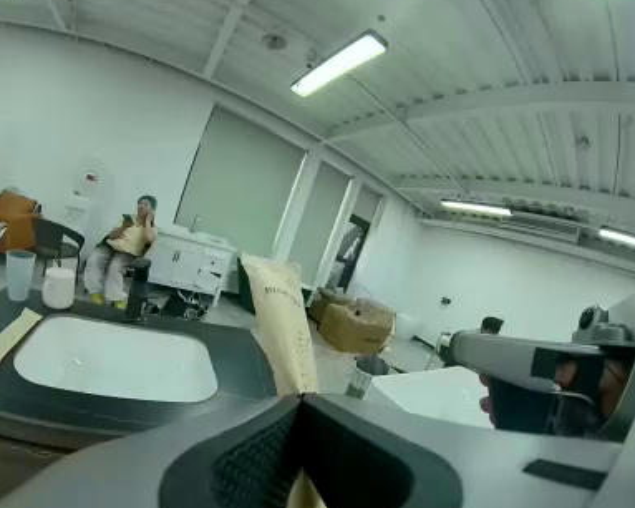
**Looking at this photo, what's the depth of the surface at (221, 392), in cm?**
47.2 centimetres

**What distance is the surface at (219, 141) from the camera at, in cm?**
296.3 centimetres

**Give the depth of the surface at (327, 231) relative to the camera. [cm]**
419.1 centimetres

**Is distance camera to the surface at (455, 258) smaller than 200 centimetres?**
no

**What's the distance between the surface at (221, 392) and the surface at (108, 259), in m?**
2.037 metres

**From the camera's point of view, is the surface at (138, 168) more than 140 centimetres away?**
yes

